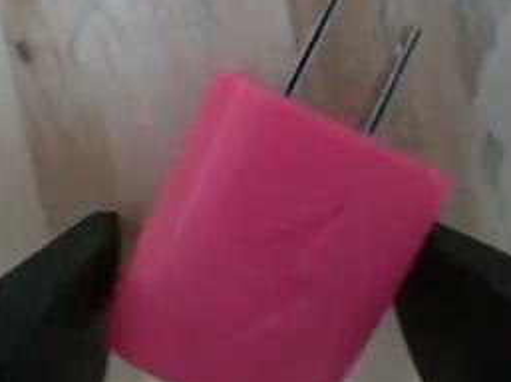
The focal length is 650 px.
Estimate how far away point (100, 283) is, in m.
0.090
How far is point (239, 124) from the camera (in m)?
0.084
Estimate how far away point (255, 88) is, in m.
0.084
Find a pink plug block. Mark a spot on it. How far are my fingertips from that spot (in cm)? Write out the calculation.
Where the fingertips would meet: at (250, 233), depth ≈ 11.0 cm
Pink plug block: at (293, 215), depth ≈ 8.5 cm
Ahead = object depth - fingertip depth = 8.5 - 11.0 = -2.5 cm
Right of the fingertips ≈ 0.4 cm
Down from the fingertips ≈ -0.6 cm
Total distance = sqrt(ahead^2 + right^2 + down^2) = sqrt((-2.5)^2 + 0.4^2 + (-0.6)^2) = 2.6 cm
